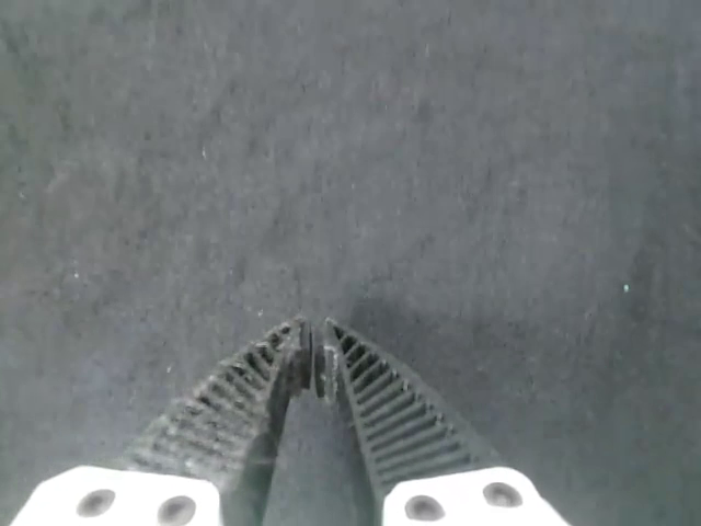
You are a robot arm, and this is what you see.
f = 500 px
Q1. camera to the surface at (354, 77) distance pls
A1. 0.144 m

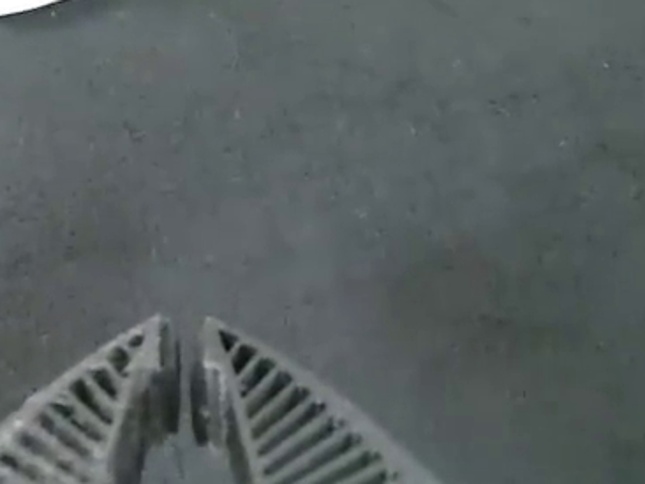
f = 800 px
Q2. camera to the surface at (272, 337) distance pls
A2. 0.230 m

